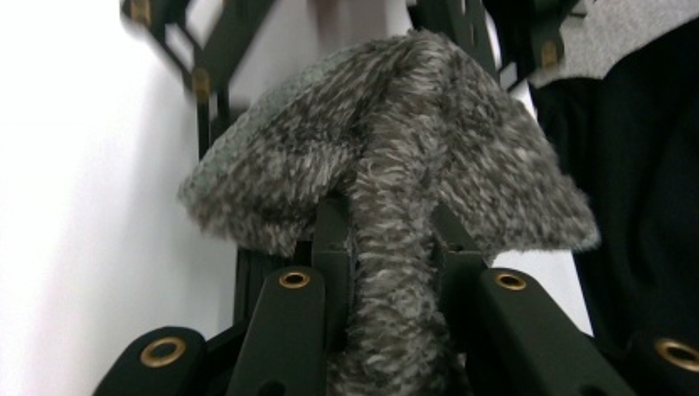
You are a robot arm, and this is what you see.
How far does the camera sit from the point at x=642, y=27 (centimeters)?
=> 119.6 cm.
What is the distance between the camera and the point at x=71, y=39 (centimeters)?
=> 16.3 cm.
How much distance separates the camera from the point at x=320, y=295 (centimeters)?
=> 6.4 cm.
Does the point at x=186, y=310 fall at a range of less than 10 cm from the camera?
=> No.
Compute the depth of the point at x=597, y=206 in camera coordinates. Give it in centimeters.
=> 24.9 cm.
Along the viewing direction, how far away is the point at x=123, y=230 (centimeters)?
=> 14.1 cm.
Find the real distance, not the image one, between the point at x=123, y=283 and the point at x=123, y=230. Give it in centimeters.
=> 2.1 cm.
